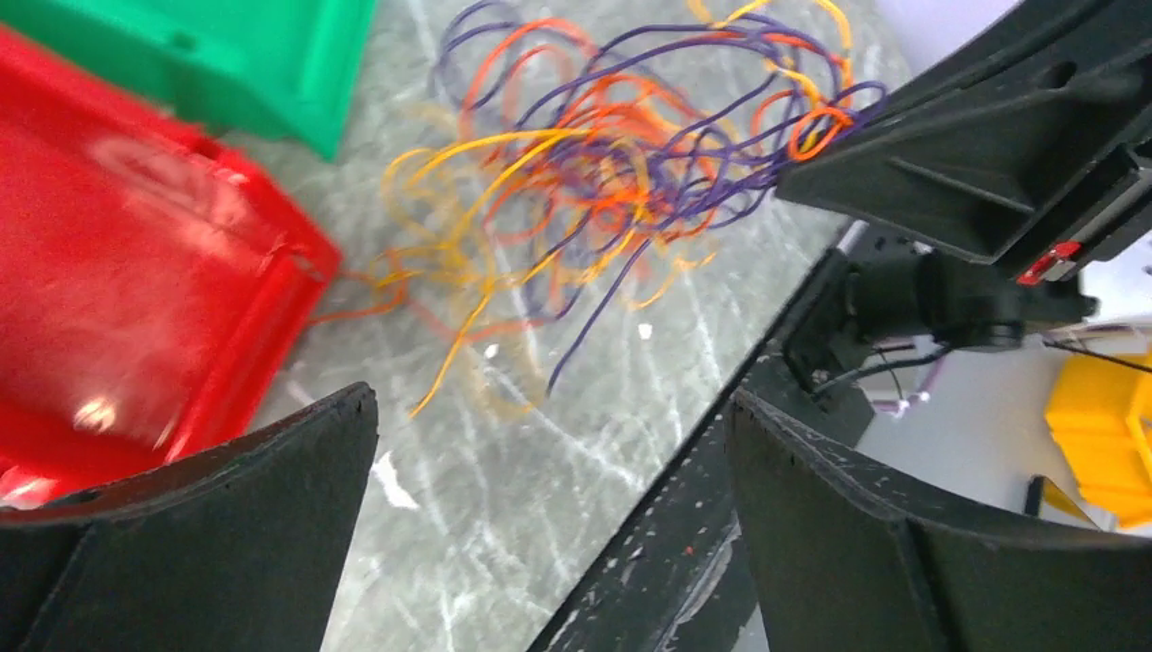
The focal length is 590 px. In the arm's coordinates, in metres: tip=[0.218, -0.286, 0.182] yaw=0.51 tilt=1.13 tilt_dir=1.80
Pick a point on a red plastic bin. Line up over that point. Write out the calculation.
Red plastic bin: at (170, 264)
Spot straight below the gripper: (390, 411)
Offset right in the picture ≈ -0.098 m
Offset up in the picture ≈ 0.061 m
Picture right, in the arm's axes = (cos(yaw), sin(yaw)) = (cos(0.51), sin(0.51)) = (0.873, 0.488)
Picture up, in the arm's axes = (-sin(yaw), cos(yaw)) = (-0.488, 0.873)
Move = offset right × picture right + offset up × picture up = -0.098 × (0.873, 0.488) + 0.061 × (-0.488, 0.873) = (-0.115, 0.005) m
Target = tip + move = (0.218, -0.286) + (-0.115, 0.005) = (0.103, -0.281) m
Length of the move = √((-0.115)² + 0.005²) = 0.115 m
Lined up before the move (within 0.02 m)? 0.115 ≥ 0.02, so no
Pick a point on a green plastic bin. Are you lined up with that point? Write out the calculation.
Green plastic bin: at (250, 61)
Spot straight below the gripper: (390, 411)
Offset right in the picture ≈ -0.076 m
Offset up in the picture ≈ 0.118 m
Picture right, in the arm's axes = (cos(yaw), sin(yaw)) = (cos(0.51), sin(0.51)) = (0.873, 0.488)
Picture up, in the arm's axes = (-sin(yaw), cos(yaw)) = (-0.488, 0.873)
Move = offset right × picture right + offset up × picture up = -0.076 × (0.873, 0.488) + 0.118 × (-0.488, 0.873) = (-0.124, 0.066) m
Target = tip + move = (0.218, -0.286) + (-0.124, 0.066) = (0.094, -0.220) m
Length of the move = √((-0.124)² + 0.066²) = 0.140 m
Lined up (within 0.02 m)? 0.140 ≥ 0.02, so no
